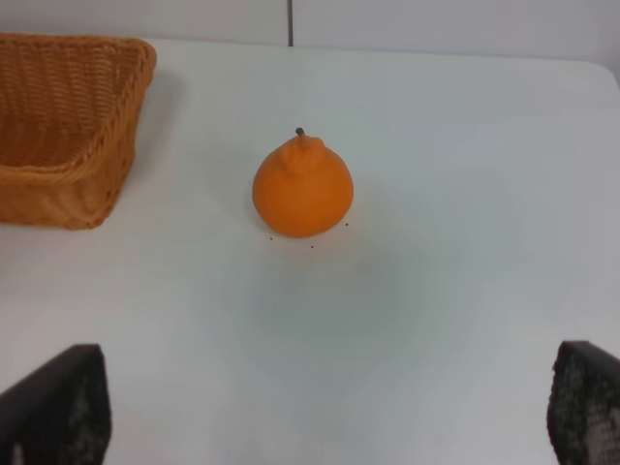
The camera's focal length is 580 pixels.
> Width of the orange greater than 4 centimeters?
Yes
